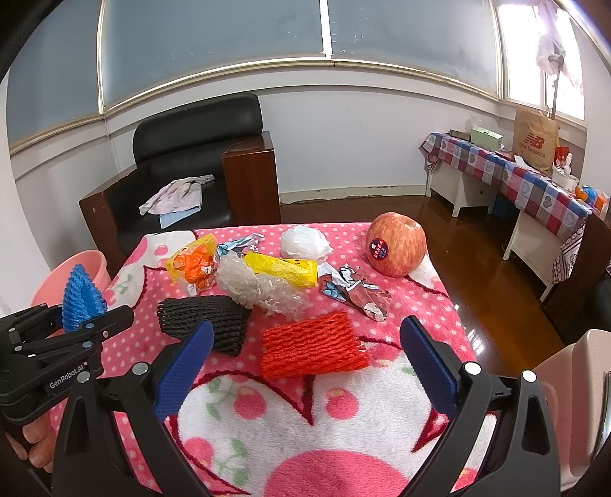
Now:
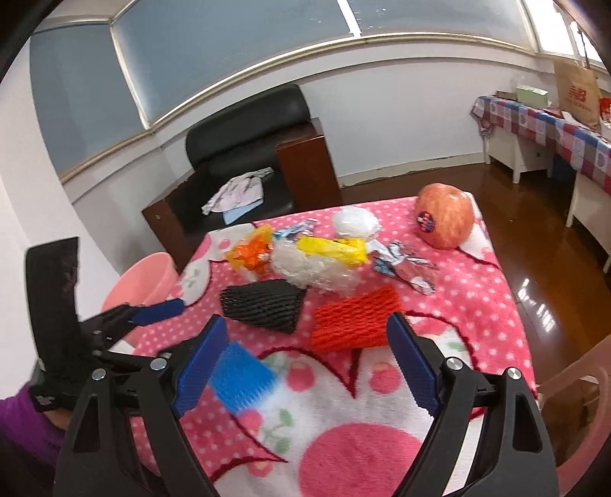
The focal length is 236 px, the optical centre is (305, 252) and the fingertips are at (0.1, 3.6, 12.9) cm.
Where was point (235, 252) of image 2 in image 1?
[177, 262]
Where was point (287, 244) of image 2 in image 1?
[235, 259]
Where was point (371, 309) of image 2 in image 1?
[323, 334]
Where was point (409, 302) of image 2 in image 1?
[360, 328]
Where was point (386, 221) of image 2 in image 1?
[335, 245]
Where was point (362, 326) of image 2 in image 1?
[316, 352]
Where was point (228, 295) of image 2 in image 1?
[167, 309]
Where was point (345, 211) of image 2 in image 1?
[296, 230]
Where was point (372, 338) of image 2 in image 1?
[327, 364]
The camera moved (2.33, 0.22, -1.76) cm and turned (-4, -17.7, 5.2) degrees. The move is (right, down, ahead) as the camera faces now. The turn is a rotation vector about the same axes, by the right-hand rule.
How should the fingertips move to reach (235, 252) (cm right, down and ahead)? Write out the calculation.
Same point in image 1: (177, 262)
Lens distortion: too large to triangulate
Estimated depth ≈ 29.4 cm
Right of the camera ≈ -9.0 cm
Down from the camera ≈ 0.1 cm
Offset = (right, down, depth) − fingertips = (-9.0, 0.1, 29.4) − (0.1, 3.6, 12.9) = (-9.1, -3.5, 16.5) cm
Would closing now pinch that exact spot? no
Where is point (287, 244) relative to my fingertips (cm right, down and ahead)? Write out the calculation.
Same point in image 1: (235, 259)
Lens distortion: small
Without the rotation = (235, 259) rotated by (4, 17.7, -5.2) degrees = (310, 245)
Shift in x = 310 − 287 = 23 px
Pixels from centre = 310 − 305 = 5 px
Depth = (focal length × move right − pixels from centre × move ahead) / shift = (236 × 2.33 − 5 × (-1.76)) / 23 = (549.88 − (-8.8)) / 23 = 558.68 / 23 = 24.3 cm
Right of the camera = (x − centre x) × depth / focal length = (287 − 305) × 24.3 / 236 = -1.9 cm
Down from the camera = (y − centre y) × depth / focal length = (244 − 252) × 24.3 / 236 = -0.8 cm
Offset = (right, down, depth) − fingertips = (-1.9, -0.8, 24.3) − (0.1, 3.6, 12.9) = (-2.0, -4.4, 11.4) cm
Would closing now pinch that exact spot? no
